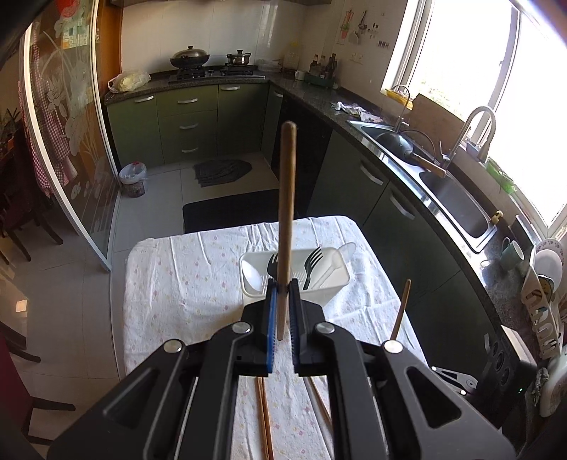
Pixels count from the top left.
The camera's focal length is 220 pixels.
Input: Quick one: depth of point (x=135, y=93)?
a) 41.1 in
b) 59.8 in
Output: a) 41.1 in
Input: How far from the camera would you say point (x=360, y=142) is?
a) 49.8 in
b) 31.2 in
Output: b) 31.2 in
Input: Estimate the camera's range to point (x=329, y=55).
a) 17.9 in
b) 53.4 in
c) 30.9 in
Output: b) 53.4 in
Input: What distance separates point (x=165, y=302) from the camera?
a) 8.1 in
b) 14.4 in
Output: b) 14.4 in
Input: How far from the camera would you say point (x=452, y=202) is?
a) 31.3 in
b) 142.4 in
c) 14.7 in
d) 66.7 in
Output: a) 31.3 in
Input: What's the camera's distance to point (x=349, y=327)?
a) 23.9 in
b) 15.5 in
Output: b) 15.5 in
